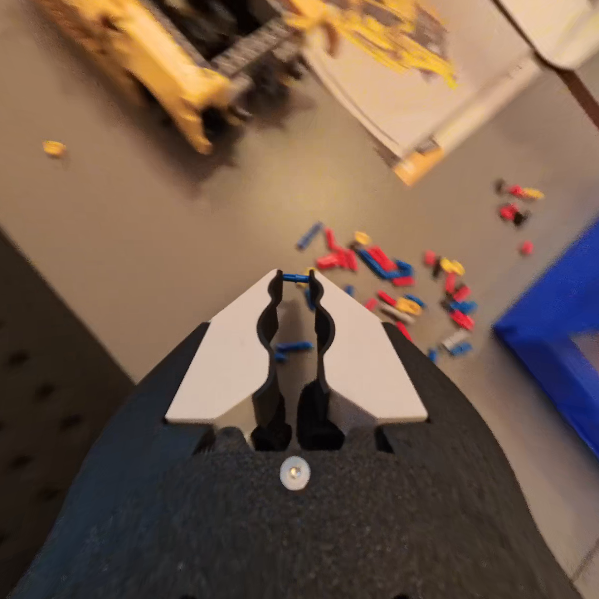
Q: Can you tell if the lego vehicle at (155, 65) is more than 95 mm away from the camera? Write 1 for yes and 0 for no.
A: 1
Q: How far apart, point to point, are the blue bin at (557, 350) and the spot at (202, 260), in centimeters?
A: Straight-line distance, the blue bin at (557, 350) to the spot at (202, 260): 22.2 cm.
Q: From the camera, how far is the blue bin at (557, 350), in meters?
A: The blue bin at (557, 350) has a depth from the camera of 0.146 m.
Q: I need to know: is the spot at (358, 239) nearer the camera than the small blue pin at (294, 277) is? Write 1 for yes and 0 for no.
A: 0
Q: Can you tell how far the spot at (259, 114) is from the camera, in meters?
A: Looking through the camera, the spot at (259, 114) is about 0.184 m away.
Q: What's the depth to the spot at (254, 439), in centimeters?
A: From the lens, the spot at (254, 439) is about 15.7 cm away.
